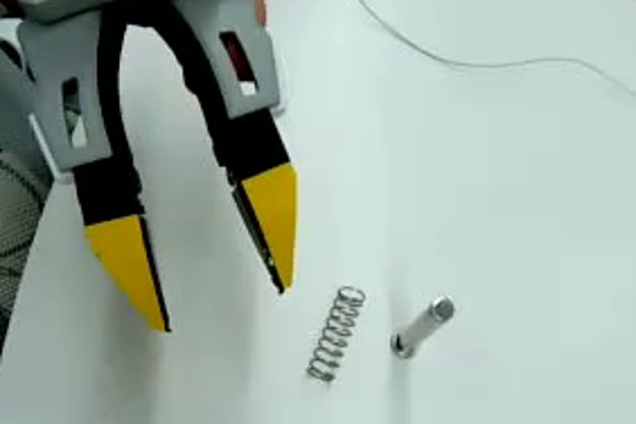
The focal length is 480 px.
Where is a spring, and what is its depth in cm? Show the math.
Location: (334, 334)
Edges: (318, 379), (355, 287)
Span in the image = √((355 − 318)² + (379 − 287)²) = 99 px
Actual span ≈ 5.6 cm
Distance = focal length × actual span ÷ span in the image = 480 × 5.6 ÷ 99 = 27.2 cm
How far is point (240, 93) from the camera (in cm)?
16.2
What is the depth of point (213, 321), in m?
0.255
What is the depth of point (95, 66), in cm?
14.9
